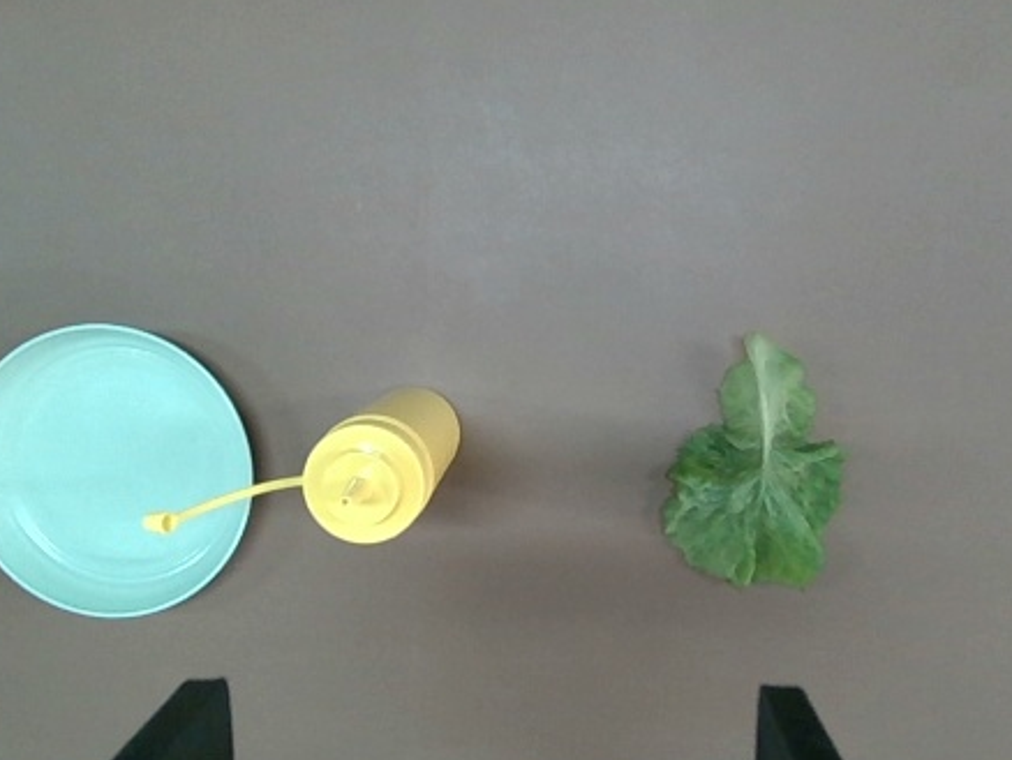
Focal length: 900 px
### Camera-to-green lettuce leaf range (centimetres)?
~59.2 cm

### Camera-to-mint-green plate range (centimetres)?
~60.6 cm

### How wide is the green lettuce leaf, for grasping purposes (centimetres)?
~10.8 cm

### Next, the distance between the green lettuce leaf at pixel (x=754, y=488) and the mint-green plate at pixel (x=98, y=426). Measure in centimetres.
~44.5 cm

